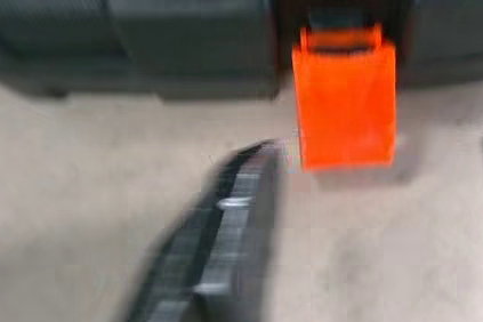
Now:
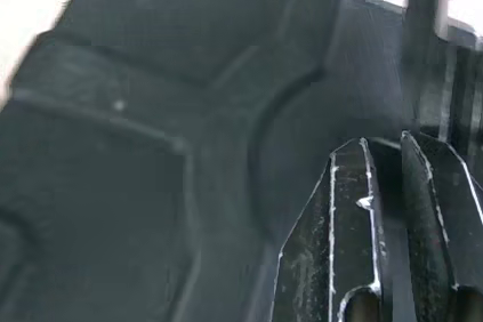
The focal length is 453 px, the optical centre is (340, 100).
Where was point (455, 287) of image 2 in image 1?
on the gripper
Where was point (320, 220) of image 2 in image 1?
on the gripper
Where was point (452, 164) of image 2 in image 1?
on the gripper
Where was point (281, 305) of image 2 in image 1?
on the gripper
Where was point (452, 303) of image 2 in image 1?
on the gripper
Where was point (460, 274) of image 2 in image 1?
on the gripper
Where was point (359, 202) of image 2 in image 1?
on the gripper
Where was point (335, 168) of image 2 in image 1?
on the gripper
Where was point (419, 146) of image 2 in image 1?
on the gripper
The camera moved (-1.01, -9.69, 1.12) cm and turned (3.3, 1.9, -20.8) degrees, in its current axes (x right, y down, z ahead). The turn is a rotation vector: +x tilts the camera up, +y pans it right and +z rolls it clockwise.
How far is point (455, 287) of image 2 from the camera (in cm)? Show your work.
In image 1: it moves with the camera, so can't triangulate
Estimated depth: about 5.7 cm
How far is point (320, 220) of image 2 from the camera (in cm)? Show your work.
In image 1: it moves with the camera, so can't triangulate
Estimated depth: about 6.8 cm
